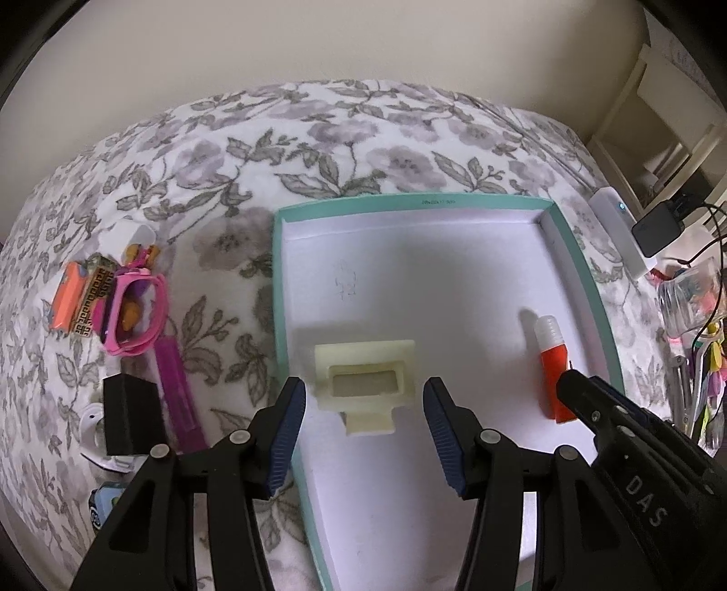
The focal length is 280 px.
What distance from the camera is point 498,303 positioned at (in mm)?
182

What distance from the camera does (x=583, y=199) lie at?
9.46 inches

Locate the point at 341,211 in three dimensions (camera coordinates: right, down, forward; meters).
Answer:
(-0.014, -0.068, 0.180)

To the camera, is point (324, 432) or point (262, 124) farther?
point (262, 124)

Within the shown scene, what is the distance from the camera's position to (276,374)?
0.532 feet

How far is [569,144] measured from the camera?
28.9 centimetres

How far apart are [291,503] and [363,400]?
0.083 metres

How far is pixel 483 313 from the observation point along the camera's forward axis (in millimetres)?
179

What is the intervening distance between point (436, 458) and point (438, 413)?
0.075m

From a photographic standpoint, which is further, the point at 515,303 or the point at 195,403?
the point at 515,303

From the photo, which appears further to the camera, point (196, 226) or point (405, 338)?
point (196, 226)

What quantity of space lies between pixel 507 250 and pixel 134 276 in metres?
0.276

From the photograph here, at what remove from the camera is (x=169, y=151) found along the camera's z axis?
0.775 feet

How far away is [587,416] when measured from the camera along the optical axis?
9.3 cm

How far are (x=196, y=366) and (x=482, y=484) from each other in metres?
0.175

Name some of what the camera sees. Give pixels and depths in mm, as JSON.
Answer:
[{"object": "teal tray", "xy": [586, 273], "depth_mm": 163}]

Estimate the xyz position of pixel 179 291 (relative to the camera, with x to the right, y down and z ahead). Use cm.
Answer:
(-13.8, -1.6, 17.8)

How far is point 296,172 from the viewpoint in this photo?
8.64 inches
